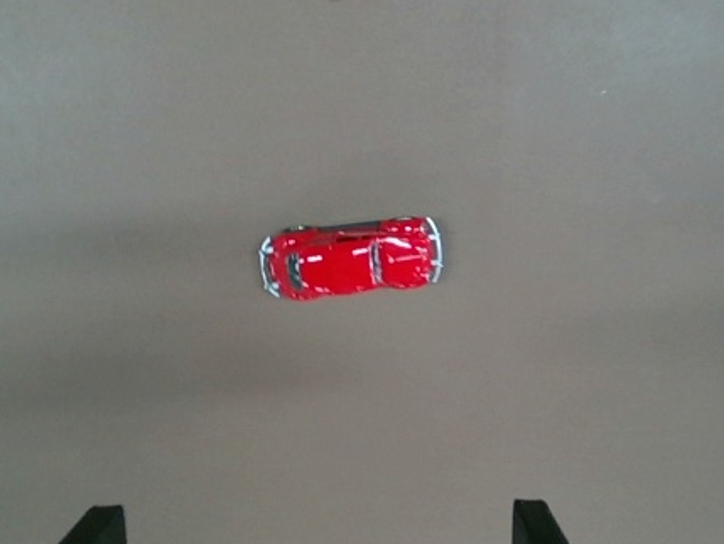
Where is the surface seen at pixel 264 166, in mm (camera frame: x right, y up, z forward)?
(-63, 68, 424)

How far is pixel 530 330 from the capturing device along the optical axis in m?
0.449

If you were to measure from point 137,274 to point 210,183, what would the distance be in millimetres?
81

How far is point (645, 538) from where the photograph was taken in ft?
1.603

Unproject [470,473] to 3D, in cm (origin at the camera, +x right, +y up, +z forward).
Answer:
(7.9, -14.7, 47.7)

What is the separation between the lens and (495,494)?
0.481 meters

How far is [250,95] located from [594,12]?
0.219 m

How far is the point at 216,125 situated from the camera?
0.417m

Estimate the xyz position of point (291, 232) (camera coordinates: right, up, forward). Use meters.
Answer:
(-0.046, 0.026, 0.426)

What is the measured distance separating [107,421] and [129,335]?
0.069m

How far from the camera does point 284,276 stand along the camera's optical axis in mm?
421

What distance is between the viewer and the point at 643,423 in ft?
1.527

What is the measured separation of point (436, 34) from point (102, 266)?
10.48 inches

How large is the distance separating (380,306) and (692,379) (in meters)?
0.226

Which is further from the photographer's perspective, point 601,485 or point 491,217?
point 601,485

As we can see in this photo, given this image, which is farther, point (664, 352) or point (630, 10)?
point (664, 352)

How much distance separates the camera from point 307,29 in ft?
1.319

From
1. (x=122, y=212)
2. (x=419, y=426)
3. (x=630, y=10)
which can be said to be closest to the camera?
(x=630, y=10)

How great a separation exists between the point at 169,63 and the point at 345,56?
0.110 metres

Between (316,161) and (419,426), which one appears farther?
(419,426)

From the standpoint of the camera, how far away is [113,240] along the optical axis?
437mm

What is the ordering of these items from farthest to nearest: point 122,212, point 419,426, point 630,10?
point 419,426 > point 122,212 > point 630,10

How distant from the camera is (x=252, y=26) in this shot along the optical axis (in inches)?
15.83
